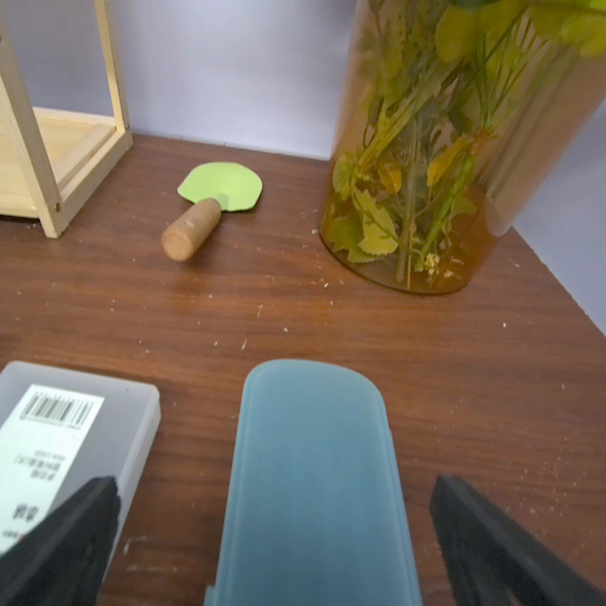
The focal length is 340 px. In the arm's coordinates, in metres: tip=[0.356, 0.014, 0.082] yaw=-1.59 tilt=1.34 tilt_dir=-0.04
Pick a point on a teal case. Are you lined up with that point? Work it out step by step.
Teal case: pixel (315, 526)
Spot straight below the gripper: (252, 555)
Gap right in the image ≈ 0.025 m
Gap up in the image ≈ 0.010 m
Image right, in the arm's axes = (cos(yaw), sin(yaw)) = (cos(-1.59), sin(-1.59)) = (-0.019, -1.000)
Image up, in the arm's axes = (-sin(yaw), cos(yaw)) = (1.000, -0.019)
Move = gap right × image right + gap up × image up = 0.025 × (-0.019, -1.000) + 0.010 × (1.000, -0.019) = (0.010, -0.025) m
New position = tip + move = (0.356, 0.014) + (0.010, -0.025) = (0.366, -0.011) m
Length of the move = √(0.010² + (-0.025)²) = 0.027 m
Lined up (within 0.02 m)? 0.027 ≥ 0.02, so no
